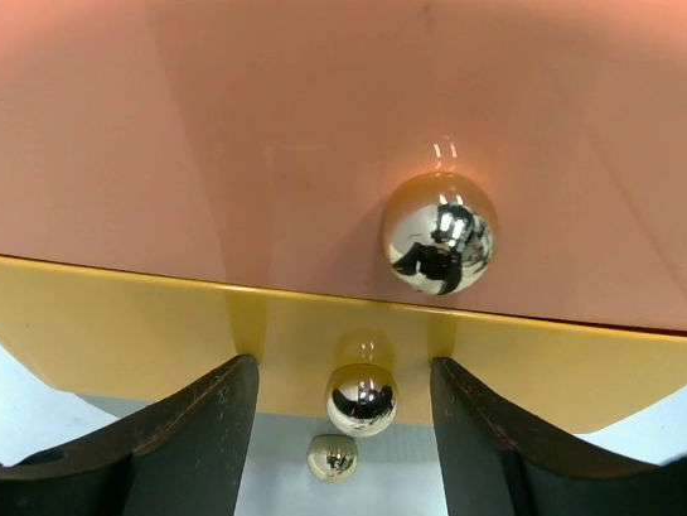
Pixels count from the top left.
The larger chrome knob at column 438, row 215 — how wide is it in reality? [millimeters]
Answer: 23
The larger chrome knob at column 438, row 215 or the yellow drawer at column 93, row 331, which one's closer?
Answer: larger chrome knob
